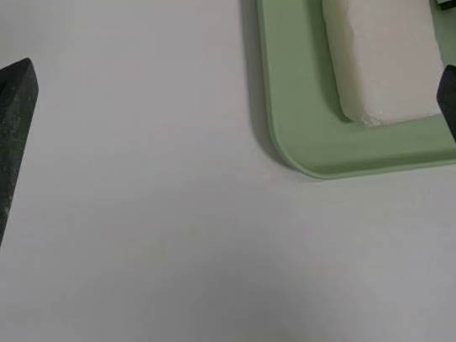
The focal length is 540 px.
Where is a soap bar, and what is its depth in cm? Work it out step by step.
Pixel: (375, 6)
Opposite edges: (332, 59), (435, 38)
Size in pixels = √((435 - 332)² + (59 - 38)²) = 105 px
Real size ≈ 6.1 cm
Distance from the camera = focal length × real size / size in pixels = 540 × 6.1 / 105 = 31.4 cm
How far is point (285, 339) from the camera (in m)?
0.306
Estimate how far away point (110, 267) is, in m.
0.285
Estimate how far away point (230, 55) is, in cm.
31.1
